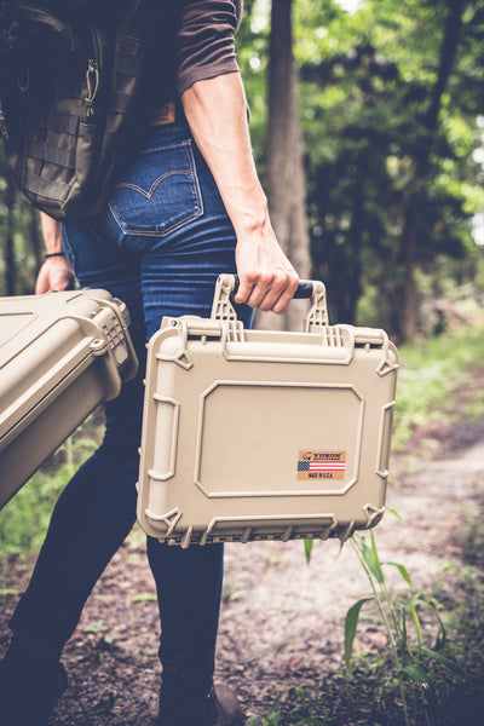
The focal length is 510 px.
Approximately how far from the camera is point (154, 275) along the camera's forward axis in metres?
1.04

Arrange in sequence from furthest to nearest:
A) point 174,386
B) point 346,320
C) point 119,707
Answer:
1. point 346,320
2. point 119,707
3. point 174,386

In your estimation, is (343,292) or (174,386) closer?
(174,386)

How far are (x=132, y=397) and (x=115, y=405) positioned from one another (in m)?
0.05

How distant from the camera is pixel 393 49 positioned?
418 inches

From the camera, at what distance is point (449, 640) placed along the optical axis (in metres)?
1.51

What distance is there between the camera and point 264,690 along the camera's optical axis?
145 centimetres

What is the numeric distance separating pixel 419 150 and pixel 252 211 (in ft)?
29.7

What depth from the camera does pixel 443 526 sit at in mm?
2486

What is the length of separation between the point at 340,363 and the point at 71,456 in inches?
88.2

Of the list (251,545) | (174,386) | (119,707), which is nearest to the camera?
(174,386)

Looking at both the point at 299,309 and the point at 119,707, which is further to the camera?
the point at 299,309

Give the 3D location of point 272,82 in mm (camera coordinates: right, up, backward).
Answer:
(331, 3004, -5438)

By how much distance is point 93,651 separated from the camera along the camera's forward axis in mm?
1611

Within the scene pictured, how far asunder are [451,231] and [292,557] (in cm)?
1091

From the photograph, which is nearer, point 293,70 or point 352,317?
point 293,70

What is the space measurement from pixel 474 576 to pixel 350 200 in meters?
8.32

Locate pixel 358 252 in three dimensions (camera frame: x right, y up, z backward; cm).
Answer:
(223, 212, -970)

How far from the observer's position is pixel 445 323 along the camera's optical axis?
1246cm

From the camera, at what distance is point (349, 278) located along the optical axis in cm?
972

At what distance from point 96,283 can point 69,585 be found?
2.27ft

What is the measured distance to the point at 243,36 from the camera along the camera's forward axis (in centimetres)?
534

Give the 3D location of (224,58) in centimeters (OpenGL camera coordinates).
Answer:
(-3, 58, -97)
